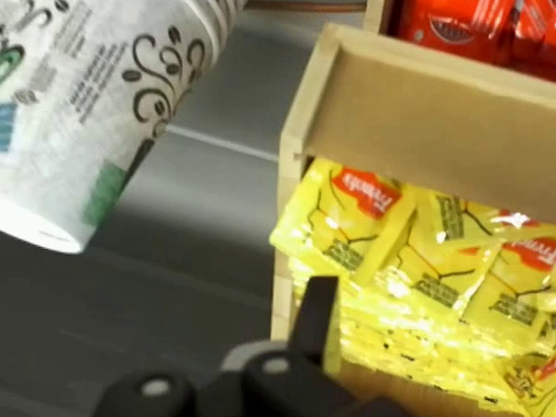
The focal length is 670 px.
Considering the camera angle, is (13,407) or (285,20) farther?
(285,20)

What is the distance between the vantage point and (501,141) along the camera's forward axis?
220mm

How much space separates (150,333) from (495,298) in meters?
0.292

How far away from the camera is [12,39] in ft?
0.964

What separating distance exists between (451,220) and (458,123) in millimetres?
35

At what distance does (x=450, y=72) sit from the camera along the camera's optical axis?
0.754 ft

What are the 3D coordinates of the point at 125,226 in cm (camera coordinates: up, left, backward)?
(-1.3, 10.4, -49.3)

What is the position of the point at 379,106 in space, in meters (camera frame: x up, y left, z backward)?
(0.035, -0.035, -0.230)

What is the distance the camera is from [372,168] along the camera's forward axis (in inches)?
8.78

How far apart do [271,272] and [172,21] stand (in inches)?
8.29

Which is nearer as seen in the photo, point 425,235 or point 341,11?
point 425,235

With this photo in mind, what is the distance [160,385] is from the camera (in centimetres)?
11.0

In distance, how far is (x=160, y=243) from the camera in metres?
0.486

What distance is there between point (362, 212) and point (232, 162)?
273 millimetres

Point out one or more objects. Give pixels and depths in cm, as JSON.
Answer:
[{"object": "yellow sachet", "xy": [554, 372], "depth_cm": 23.7}, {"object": "top rack", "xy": [532, 157], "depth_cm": 21.6}]

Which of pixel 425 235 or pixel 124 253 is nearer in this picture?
pixel 425 235

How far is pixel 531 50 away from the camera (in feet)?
0.963

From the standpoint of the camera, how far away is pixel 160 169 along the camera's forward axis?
1.647 ft
